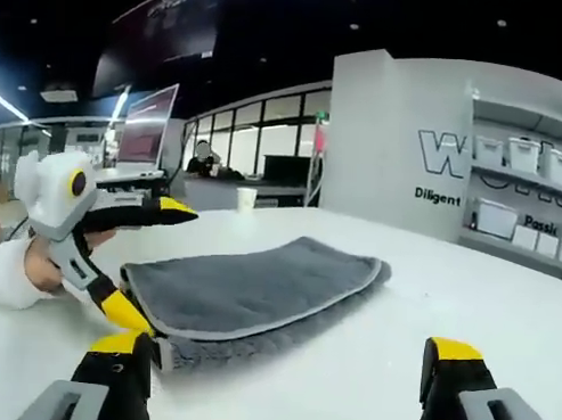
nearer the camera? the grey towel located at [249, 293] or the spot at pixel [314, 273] the grey towel located at [249, 293]
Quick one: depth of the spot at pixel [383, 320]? 9.9 inches
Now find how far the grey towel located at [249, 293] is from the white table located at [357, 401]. 6.1 inches
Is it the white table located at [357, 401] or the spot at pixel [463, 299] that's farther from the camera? the spot at pixel [463, 299]
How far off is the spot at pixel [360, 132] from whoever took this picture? 103.5 inches
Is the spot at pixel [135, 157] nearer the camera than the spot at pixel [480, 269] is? nope
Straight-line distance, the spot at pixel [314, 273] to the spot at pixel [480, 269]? 20.7 inches
